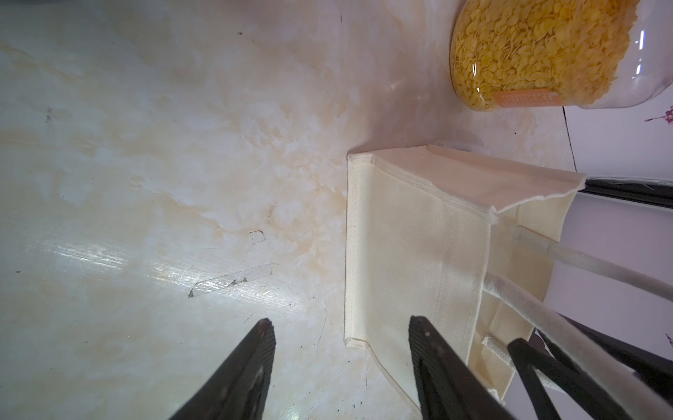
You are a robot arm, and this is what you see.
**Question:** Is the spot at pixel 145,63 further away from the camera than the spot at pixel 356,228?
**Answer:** no

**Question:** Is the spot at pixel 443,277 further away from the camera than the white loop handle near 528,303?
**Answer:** yes

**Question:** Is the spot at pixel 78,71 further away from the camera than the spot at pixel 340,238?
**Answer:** no

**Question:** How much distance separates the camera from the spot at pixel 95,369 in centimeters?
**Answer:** 17.1 centimetres

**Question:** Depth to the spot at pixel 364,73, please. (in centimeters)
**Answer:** 23.0 centimetres

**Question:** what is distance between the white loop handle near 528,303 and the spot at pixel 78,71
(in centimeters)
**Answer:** 27.0 centimetres

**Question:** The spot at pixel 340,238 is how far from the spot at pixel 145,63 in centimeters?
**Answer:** 20.7 centimetres

